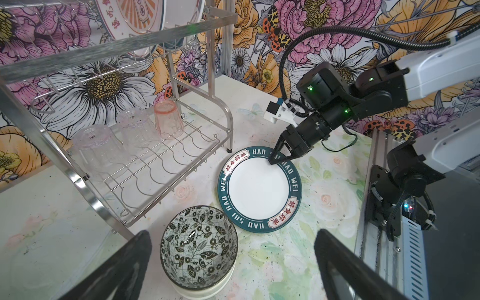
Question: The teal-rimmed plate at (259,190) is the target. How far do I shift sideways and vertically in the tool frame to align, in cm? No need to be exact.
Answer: The in-plane displacement from the gripper axis to the teal-rimmed plate at (259,190) amounts to 7 centimetres to the right and 21 centimetres down.

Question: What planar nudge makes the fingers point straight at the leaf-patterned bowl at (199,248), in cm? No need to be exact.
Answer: 6 centimetres to the left and 20 centimetres down in the tool frame.

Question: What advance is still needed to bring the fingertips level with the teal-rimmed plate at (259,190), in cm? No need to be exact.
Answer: Approximately 28 centimetres.

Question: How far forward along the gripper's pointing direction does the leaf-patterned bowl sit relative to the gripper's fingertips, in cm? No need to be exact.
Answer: Around 13 centimetres to go.

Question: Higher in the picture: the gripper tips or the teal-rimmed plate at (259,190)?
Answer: In the picture, the teal-rimmed plate at (259,190) appears higher than the gripper tips.

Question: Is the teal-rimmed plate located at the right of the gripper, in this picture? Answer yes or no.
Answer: Yes.

